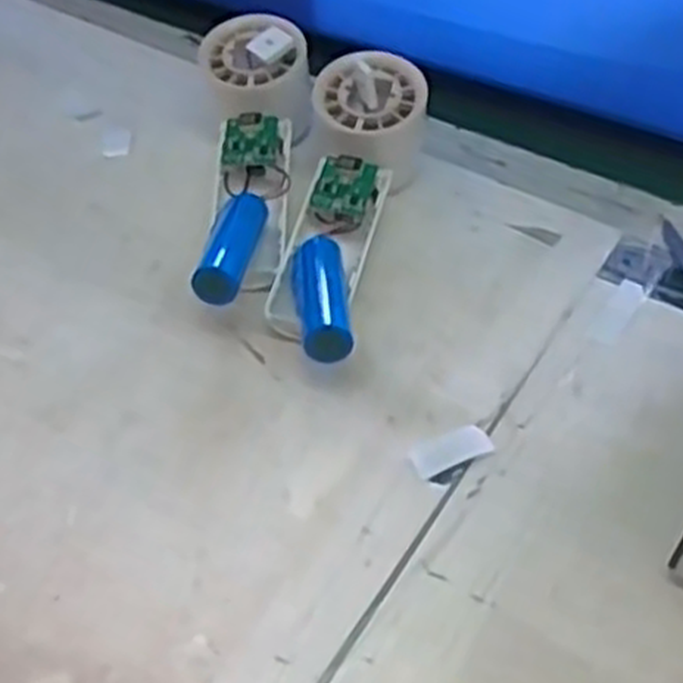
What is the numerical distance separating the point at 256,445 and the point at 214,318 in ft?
0.256

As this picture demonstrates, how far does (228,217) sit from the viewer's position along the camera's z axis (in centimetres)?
47.2

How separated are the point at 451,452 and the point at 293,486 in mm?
69

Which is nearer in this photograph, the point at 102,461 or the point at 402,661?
the point at 402,661

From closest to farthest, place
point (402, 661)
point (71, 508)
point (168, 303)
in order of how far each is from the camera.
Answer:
1. point (402, 661)
2. point (71, 508)
3. point (168, 303)

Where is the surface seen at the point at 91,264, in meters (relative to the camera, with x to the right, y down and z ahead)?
(-0.128, -0.040, 0.489)

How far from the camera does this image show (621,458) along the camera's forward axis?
0.405 m

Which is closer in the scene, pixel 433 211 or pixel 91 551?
pixel 91 551

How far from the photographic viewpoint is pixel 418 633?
360 mm

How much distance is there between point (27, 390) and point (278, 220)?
5.80 inches

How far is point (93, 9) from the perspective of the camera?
2.123 ft

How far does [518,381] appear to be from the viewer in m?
0.432

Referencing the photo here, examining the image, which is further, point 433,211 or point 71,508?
point 433,211

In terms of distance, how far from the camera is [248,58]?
19.85 inches

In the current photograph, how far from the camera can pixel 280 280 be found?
0.456 meters

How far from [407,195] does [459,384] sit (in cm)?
12.1

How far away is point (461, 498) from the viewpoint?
39.6 centimetres

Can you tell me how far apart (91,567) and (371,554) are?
11.3 centimetres

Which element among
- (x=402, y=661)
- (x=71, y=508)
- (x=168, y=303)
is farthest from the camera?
(x=168, y=303)

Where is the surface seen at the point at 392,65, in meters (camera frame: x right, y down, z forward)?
(0.026, -0.140, 0.489)

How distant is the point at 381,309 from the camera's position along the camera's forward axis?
0.456 m

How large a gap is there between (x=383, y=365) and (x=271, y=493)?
82mm

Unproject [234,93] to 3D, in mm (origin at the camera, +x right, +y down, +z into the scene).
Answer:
(-56, -130, 502)
